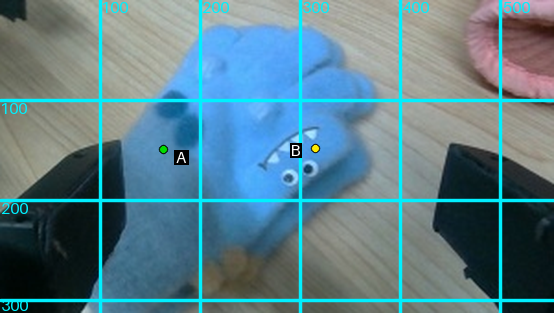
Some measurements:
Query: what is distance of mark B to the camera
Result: Approximately 0.143 m.
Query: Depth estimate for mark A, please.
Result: Somewhere near 0.149 m.
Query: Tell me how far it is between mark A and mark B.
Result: They're about 0.057 m apart.
